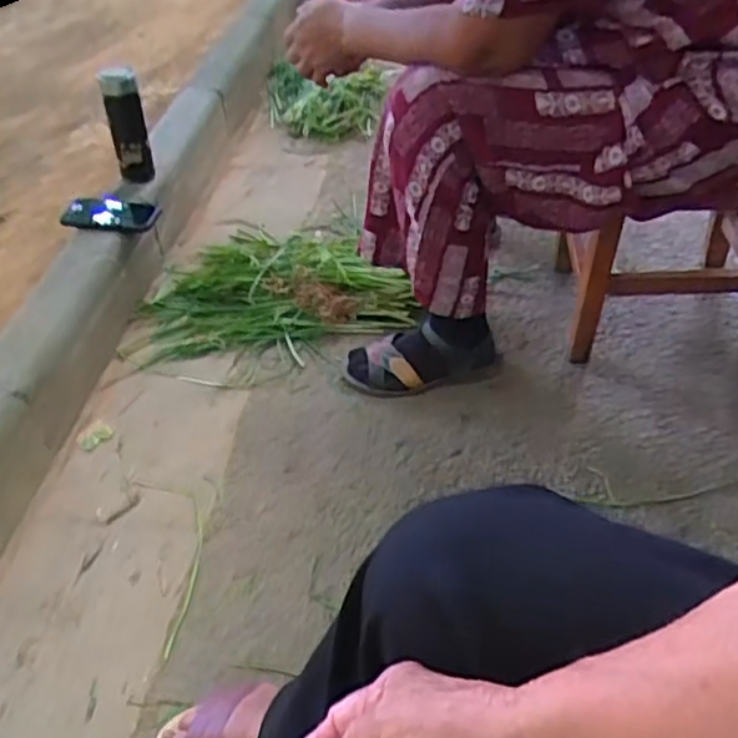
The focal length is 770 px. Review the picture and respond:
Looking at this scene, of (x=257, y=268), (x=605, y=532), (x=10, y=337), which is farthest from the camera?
(x=257, y=268)

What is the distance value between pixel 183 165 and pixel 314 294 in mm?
601

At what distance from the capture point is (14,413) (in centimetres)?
102.1

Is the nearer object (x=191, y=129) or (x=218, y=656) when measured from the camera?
(x=218, y=656)

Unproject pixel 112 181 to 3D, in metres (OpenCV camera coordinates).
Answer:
(-0.506, -0.370, 1.512)

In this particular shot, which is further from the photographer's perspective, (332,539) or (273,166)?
(273,166)

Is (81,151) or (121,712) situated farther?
(81,151)

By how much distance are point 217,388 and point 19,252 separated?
0.512 m

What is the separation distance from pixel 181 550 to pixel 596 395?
24.83 inches

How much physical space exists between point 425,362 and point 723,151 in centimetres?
48.4

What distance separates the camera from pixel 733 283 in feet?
3.601

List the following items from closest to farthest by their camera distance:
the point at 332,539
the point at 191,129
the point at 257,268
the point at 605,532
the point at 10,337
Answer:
the point at 605,532, the point at 332,539, the point at 10,337, the point at 257,268, the point at 191,129

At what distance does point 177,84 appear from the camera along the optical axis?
6.316ft

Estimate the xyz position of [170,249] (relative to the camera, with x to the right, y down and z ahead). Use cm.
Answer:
(-39.6, -23.7, 152.7)

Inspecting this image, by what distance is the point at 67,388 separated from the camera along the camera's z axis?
1.147 meters

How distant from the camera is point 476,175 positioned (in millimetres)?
916

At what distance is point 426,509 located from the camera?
437 millimetres

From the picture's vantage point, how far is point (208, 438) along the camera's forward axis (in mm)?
1120

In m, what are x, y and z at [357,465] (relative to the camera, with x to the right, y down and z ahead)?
(-0.016, 0.133, 1.056)

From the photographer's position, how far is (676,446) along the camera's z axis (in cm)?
104.1

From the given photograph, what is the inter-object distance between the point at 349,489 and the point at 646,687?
0.709 meters

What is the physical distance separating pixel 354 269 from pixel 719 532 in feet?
2.279

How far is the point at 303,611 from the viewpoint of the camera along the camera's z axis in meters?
0.897
